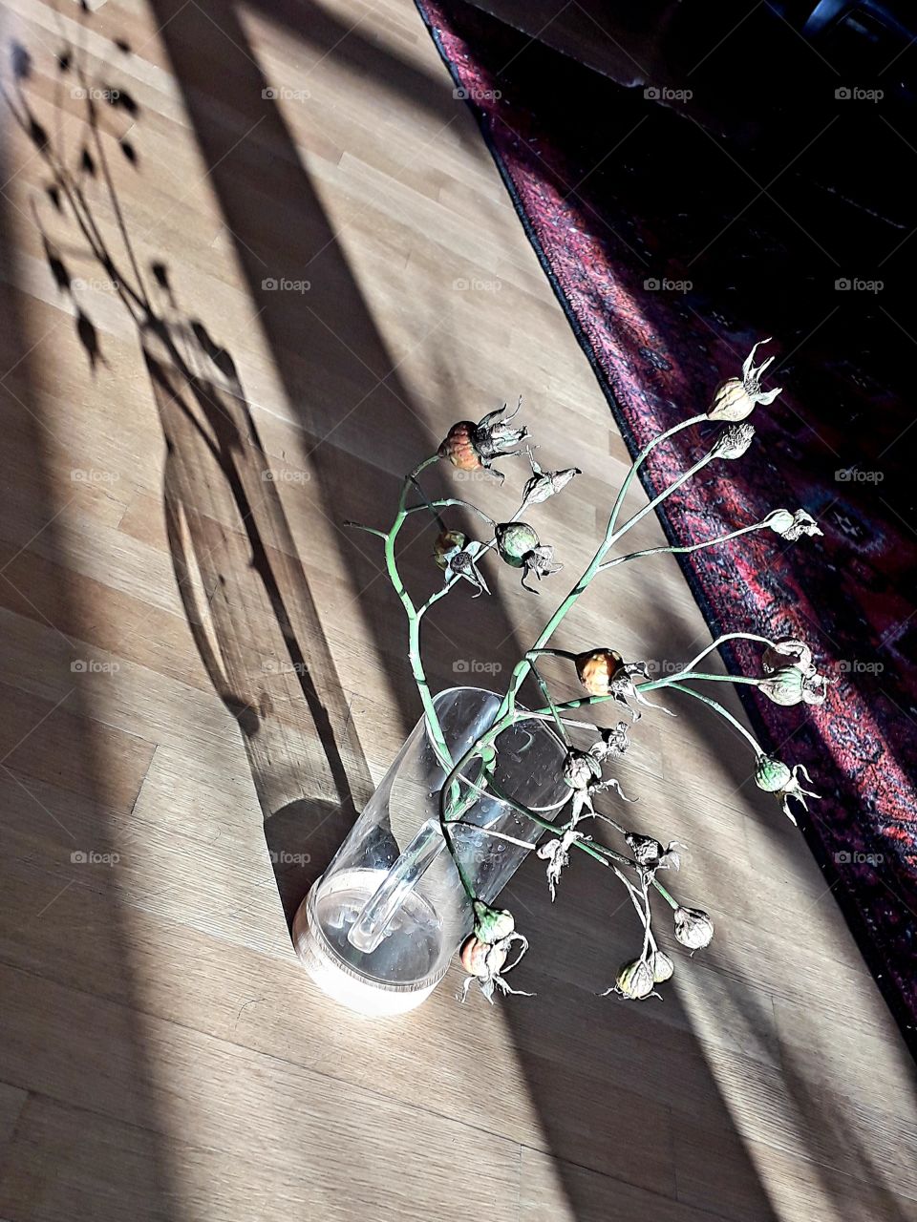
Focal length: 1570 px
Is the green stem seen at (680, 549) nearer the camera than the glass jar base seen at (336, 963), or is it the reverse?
Going with the green stem.
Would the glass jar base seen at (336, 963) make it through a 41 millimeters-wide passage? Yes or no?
No.
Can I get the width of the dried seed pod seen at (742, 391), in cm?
Close to 1.8 centimeters.
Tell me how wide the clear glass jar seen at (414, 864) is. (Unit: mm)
I'd estimate 84 millimeters.
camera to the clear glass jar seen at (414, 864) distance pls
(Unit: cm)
It's about 80.6 centimeters away.
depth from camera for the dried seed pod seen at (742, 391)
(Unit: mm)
Looks like 621 millimeters.
